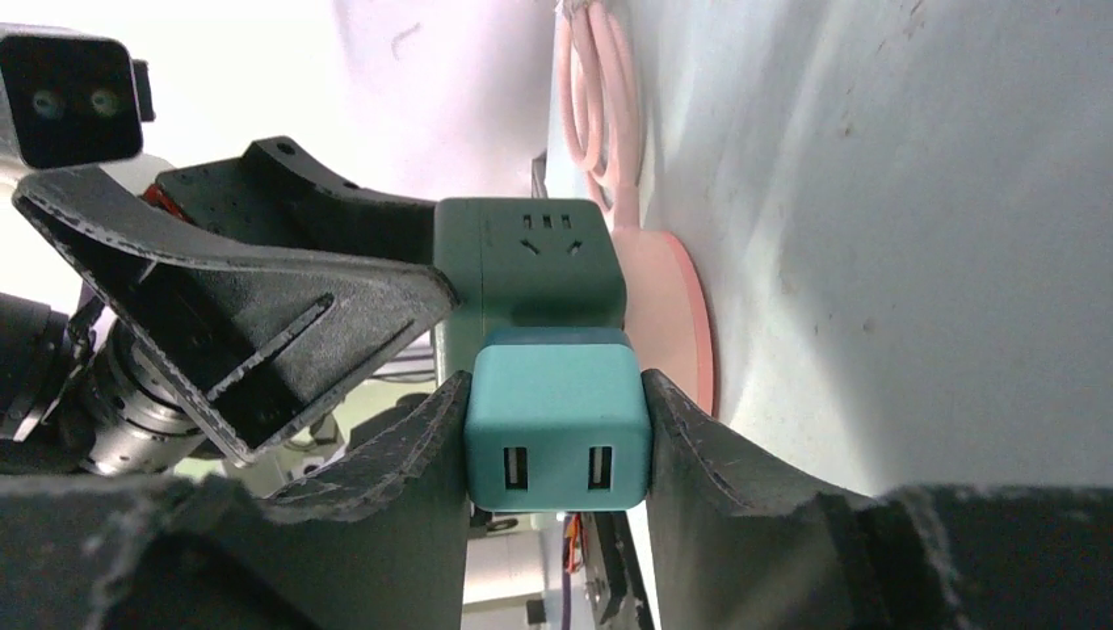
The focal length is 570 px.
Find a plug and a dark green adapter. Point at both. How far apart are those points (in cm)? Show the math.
Plug: pixel (558, 429), depth ≈ 11.5 cm
Dark green adapter: pixel (523, 250), depth ≈ 17.9 cm
Difference across the image ≈ 4.5 cm
Depth difference = 17.9 - 11.5 = 6.4 cm
Total distance = √(difference across the image² + depth difference²) = √(4.5² + 6.4²) = 7.8 cm
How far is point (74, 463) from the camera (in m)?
0.24
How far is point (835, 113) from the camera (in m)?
0.12
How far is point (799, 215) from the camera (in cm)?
13.3
